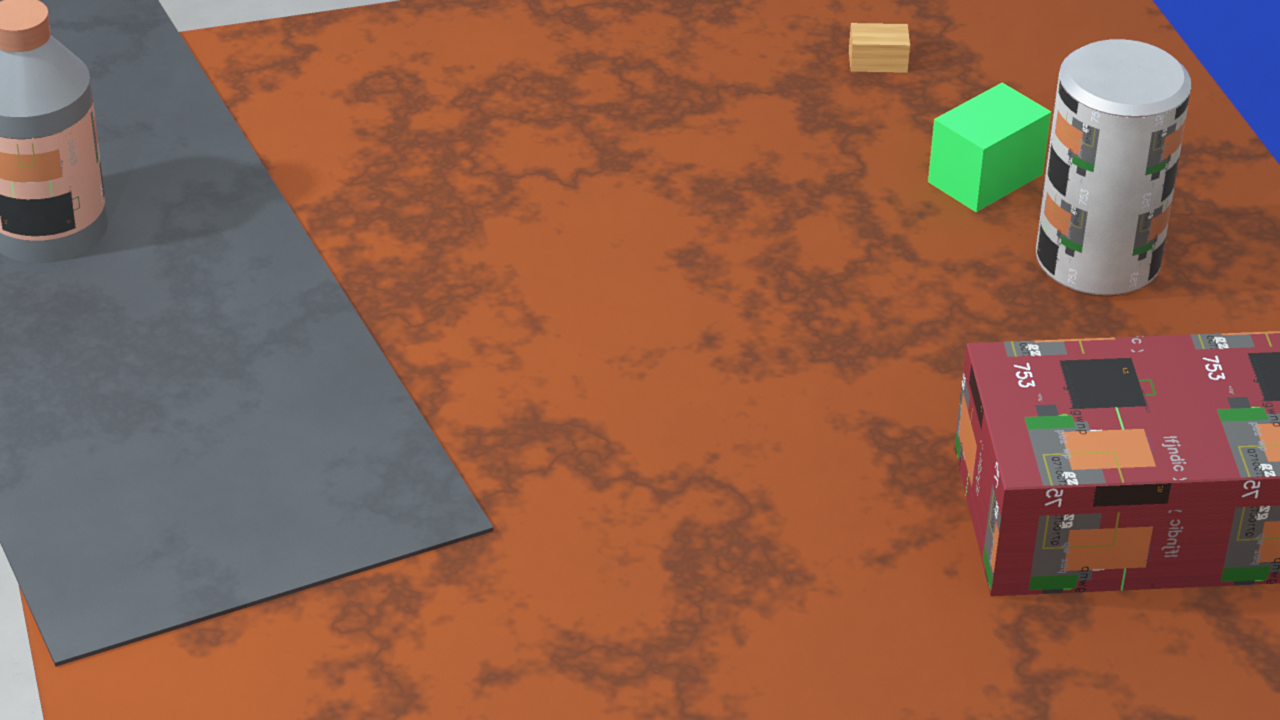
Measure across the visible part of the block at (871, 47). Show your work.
True size ≈ 3.4 cm
Edges: (849, 47), (909, 48)
Size in pixels = √((909 − 849)² + (48 − 47)²) = 60 px
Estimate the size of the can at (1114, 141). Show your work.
True size ≈ 13.4 cm
Edges: (1089, 294), (1131, 40)
Size in pixels = √((1131 − 1089)² + (294 − 40)²) = 257 px
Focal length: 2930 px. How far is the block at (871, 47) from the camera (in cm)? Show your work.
Depth = focal length × true size ÷ size in pixels = 2930 × 3.4 ÷ 60 = 166.0 cm
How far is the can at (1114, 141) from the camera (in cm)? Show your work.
Depth = focal length × true size ÷ size in pixels = 2930 × 13.4 ÷ 257 = 152.8 cm
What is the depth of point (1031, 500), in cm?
131.9
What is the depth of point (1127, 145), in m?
1.463
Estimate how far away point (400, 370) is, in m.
1.474
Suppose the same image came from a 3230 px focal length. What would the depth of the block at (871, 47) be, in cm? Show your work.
Depth = focal length × true size ÷ size in pixels = 3230 × 3.4 ÷ 60 = 183.0 cm
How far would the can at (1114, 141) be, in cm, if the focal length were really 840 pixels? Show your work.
Depth = focal length × true size ÷ size in pixels = 840 × 13.4 ÷ 257 = 43.8 cm
